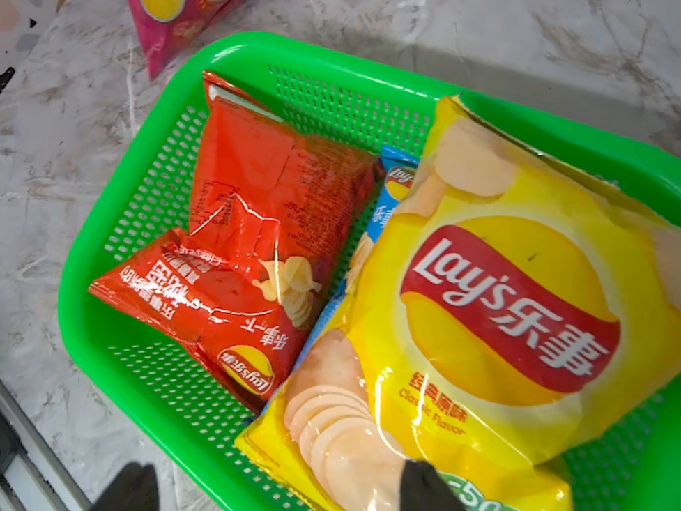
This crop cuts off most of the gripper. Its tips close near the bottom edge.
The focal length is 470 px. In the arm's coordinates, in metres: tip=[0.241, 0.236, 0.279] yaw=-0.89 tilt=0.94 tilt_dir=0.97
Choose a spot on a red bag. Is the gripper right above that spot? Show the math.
Red bag: pixel (256, 252)
Going straight down, the gripper lands at: (386, 462)
Offset right in the picture ≈ -0.089 m
Offset up in the picture ≈ 0.120 m
Picture right, in the arm's axes = (cos(yaw), sin(yaw)) = (cos(-0.89), sin(-0.89)) = (0.629, -0.777)
Picture up, in the arm's axes = (-sin(yaw), cos(yaw)) = (0.777, 0.629)
Move = offset right × picture right + offset up × picture up = -0.089 × (0.629, -0.777) + 0.120 × (0.777, 0.629) = (0.037, 0.145) m
New position = tip + move = (0.241, 0.236) + (0.037, 0.145) = (0.278, 0.381) m
Length of the move = √(0.037² + 0.145²) = 0.150 m
Lined up (within 0.02 m)? 0.150 ≥ 0.02, so no
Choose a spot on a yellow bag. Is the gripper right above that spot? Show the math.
Yellow bag: pixel (510, 308)
Going straight down, the gripper lands at: (386, 462)
Offset right in the picture ≈ 0.057 m
Offset up in the picture ≈ 0.054 m
Picture right, in the arm's axes = (cos(yaw), sin(yaw)) = (cos(-0.89), sin(-0.89)) = (0.629, -0.777)
Picture up, in the arm's axes = (-sin(yaw), cos(yaw)) = (0.777, 0.629)
Move = offset right × picture right + offset up × picture up = 0.057 × (0.629, -0.777) + 0.054 × (0.777, 0.629) = (0.078, -0.010) m
New position = tip + move = (0.241, 0.236) + (0.078, -0.010) = (0.319, 0.226) m
Length of the move = √(0.078² + (-0.010)²) = 0.079 m
Lined up (within 0.02 m)? 0.079 ≥ 0.02, so no
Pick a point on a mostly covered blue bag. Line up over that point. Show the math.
Mostly covered blue bag: pixel (396, 171)
Going straight down, the gripper lands at: (386, 462)
Offset right in the picture ≈ 0.009 m
Offset up in the picture ≈ 0.167 m
Picture right, in the arm's axes = (cos(yaw), sin(yaw)) = (cos(-0.89), sin(-0.89)) = (0.629, -0.777)
Picture up, in the arm's axes = (-sin(yaw), cos(yaw)) = (0.777, 0.629)
Move = offset right × picture right + offset up × picture up = 0.009 × (0.629, -0.777) + 0.167 × (0.777, 0.629) = (0.135, 0.098) m
New position = tip + move = (0.241, 0.236) + (0.135, 0.098) = (0.376, 0.334) m
Length of the move = √(0.135² + 0.098²) = 0.167 m
Lined up before the move (within 0.02 m)? 0.167 ≥ 0.02, so no
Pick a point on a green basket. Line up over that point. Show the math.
Green basket: pixel (74, 353)
Going straight down, the gripper lands at: (386, 462)
Offset right in the picture ≈ -0.219 m
Offset up in the picture ≈ 0.059 m
Picture right, in the arm's axes = (cos(yaw), sin(yaw)) = (cos(-0.89), sin(-0.89)) = (0.629, -0.777)
Picture up, in the arm's axes = (-sin(yaw), cos(yaw)) = (0.777, 0.629)
Move = offset right × picture right + offset up × picture up = -0.219 × (0.629, -0.777) + 0.059 × (0.777, 0.629) = (-0.092, 0.207) m
New position = tip + move = (0.241, 0.236) + (-0.092, 0.207) = (0.149, 0.443) m
Length of the move = √((-0.092)² + 0.207²) = 0.227 m
Lined up before the move (within 0.02 m)? 0.227 ≥ 0.02, so no
